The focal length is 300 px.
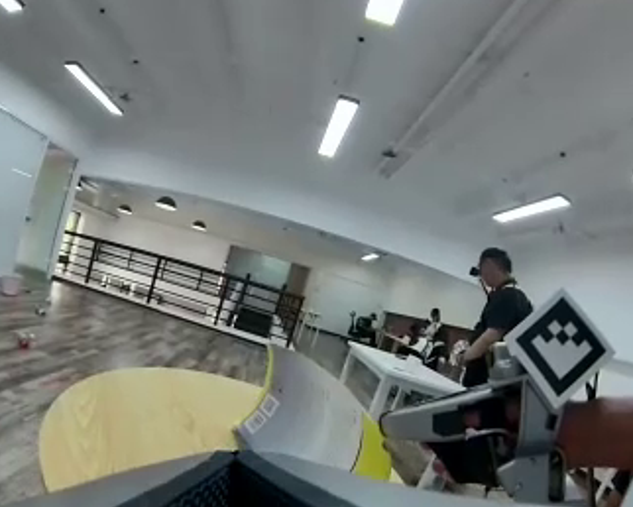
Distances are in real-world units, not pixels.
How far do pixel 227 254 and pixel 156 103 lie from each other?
3093mm

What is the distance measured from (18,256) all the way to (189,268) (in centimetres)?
312.1

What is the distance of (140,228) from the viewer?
5529mm

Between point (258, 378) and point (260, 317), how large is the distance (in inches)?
97.11

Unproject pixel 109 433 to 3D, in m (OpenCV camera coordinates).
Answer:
(-0.254, 0.224, 0.267)

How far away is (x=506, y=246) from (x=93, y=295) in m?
7.311

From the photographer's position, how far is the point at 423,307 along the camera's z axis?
19.931 ft

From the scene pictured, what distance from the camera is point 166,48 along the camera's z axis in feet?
10.847

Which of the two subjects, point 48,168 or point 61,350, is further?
point 48,168

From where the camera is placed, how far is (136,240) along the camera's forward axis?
5502mm

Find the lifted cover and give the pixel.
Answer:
(317,415)

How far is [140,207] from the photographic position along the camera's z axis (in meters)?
5.572

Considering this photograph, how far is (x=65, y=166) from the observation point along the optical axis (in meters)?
4.053

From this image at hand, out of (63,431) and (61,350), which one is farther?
(61,350)

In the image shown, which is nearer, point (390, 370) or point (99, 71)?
point (390, 370)

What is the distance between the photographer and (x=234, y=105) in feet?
14.346

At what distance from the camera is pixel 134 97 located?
4.192m

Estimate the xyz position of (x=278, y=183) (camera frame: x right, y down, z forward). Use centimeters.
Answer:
(-60.2, -116.4, 496.9)
